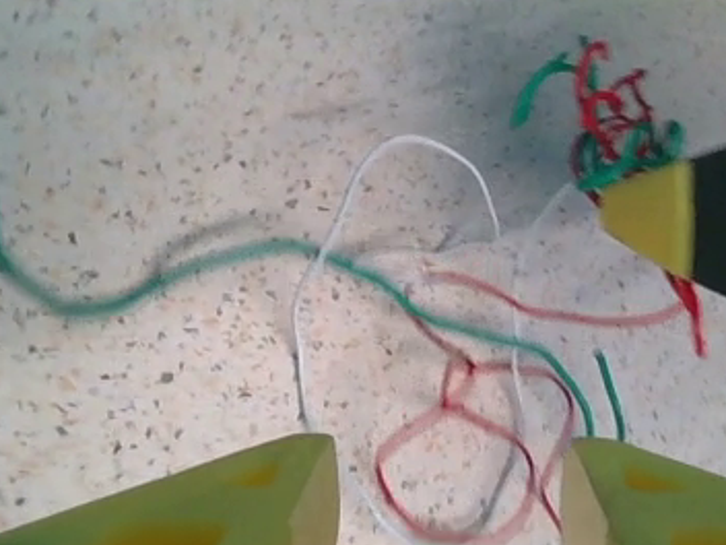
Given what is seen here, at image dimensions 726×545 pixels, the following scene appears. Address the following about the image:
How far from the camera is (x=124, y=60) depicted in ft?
0.844

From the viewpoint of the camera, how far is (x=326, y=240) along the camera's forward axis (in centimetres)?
28.0

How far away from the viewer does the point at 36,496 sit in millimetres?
221

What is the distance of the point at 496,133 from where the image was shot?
1.092ft

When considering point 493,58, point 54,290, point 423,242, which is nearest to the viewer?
point 54,290

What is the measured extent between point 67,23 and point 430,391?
0.557 feet

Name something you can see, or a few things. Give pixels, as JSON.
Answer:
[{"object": "green strand", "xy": [85, 306]}, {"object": "white strand", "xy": [407, 139]}]

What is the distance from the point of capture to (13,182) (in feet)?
0.766

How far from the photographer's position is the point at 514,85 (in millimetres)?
345

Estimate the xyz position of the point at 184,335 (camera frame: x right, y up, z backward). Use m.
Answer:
(-0.052, -0.018, -0.249)

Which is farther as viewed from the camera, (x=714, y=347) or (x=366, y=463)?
(x=714, y=347)

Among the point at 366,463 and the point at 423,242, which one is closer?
the point at 366,463

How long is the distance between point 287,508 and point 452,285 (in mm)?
232

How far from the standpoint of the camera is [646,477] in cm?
7.9

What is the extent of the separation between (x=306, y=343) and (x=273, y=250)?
0.106 ft

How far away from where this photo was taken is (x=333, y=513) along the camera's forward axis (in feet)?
0.317

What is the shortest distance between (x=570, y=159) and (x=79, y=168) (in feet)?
0.685

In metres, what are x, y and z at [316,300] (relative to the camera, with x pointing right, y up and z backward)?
(-0.015, -0.009, -0.273)
